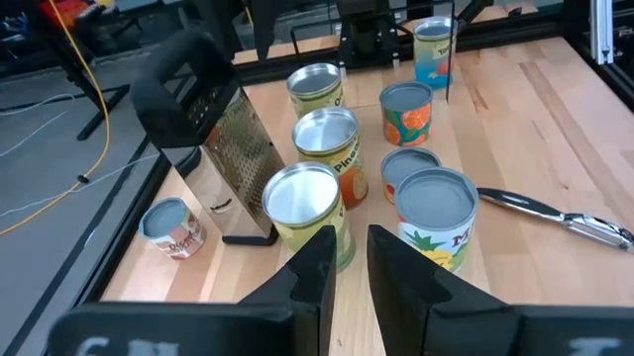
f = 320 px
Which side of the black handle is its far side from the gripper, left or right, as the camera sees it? left
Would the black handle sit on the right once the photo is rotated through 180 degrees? yes
